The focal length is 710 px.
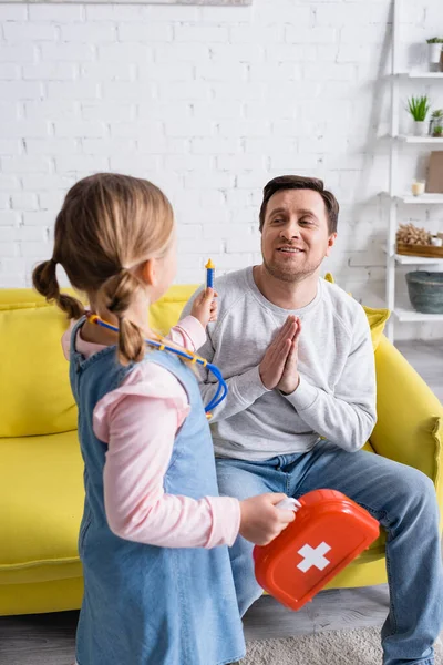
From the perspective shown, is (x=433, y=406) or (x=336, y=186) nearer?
(x=433, y=406)

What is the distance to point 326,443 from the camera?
1.74 metres

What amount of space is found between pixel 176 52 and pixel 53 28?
1.83 feet

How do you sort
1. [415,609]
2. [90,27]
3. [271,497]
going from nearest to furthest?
1. [271,497]
2. [415,609]
3. [90,27]

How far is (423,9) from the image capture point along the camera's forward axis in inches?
134

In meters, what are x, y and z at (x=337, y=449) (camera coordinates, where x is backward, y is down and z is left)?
(-1.72, 0.28, -0.28)

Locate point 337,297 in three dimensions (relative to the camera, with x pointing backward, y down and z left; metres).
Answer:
(-1.78, -0.09, -0.29)

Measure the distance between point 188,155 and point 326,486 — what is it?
2162 mm

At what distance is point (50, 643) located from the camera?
1732mm

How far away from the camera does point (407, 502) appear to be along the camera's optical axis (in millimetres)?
1570

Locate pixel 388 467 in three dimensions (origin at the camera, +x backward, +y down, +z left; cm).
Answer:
(-164, 31, -38)

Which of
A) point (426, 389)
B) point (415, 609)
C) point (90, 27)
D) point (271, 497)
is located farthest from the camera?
point (90, 27)

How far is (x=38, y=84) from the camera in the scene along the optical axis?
3240 millimetres

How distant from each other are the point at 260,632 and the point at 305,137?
2.41 m

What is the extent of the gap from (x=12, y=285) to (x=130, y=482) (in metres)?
2.74

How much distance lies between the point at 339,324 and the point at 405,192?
7.01 feet

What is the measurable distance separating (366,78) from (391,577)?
2575 millimetres

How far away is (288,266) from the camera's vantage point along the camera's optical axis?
1644mm

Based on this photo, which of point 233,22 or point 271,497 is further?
point 233,22

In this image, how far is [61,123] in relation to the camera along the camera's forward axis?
3301mm

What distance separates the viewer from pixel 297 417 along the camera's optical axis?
1.68 m

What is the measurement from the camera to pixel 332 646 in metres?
1.72

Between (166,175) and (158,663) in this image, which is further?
(166,175)
